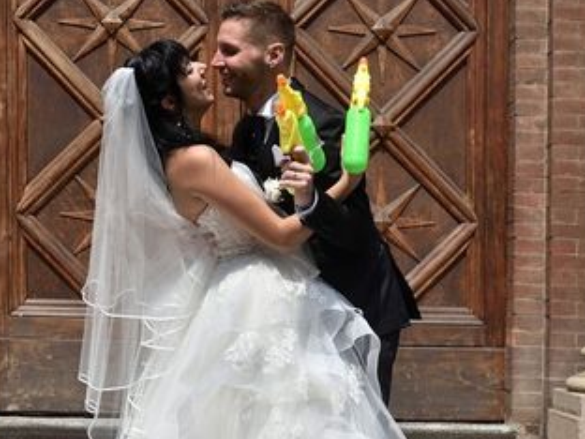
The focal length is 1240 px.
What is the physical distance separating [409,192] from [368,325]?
12.1 ft

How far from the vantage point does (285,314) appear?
419cm

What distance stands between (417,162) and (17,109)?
8.40 feet

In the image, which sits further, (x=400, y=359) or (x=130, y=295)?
(x=400, y=359)

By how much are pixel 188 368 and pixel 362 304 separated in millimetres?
664

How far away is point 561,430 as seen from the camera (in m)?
7.44

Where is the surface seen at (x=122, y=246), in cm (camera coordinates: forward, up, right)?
(428, -9, -59)

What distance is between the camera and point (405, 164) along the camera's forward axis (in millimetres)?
7972

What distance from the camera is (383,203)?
7973 mm

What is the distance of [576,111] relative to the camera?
7759mm

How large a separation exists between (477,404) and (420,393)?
37 centimetres

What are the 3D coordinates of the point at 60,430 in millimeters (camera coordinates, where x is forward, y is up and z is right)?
(7627, -1312, -1442)

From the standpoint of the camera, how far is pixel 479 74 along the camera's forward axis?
806cm

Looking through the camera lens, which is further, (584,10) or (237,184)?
(584,10)

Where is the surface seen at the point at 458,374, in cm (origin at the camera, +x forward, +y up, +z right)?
(791, -99, 106)

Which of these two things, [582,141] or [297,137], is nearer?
[297,137]

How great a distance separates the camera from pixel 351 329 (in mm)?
4245

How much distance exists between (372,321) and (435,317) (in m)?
3.60

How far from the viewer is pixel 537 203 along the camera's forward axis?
782 cm

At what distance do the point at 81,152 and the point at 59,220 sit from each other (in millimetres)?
454

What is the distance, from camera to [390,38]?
26.4 feet
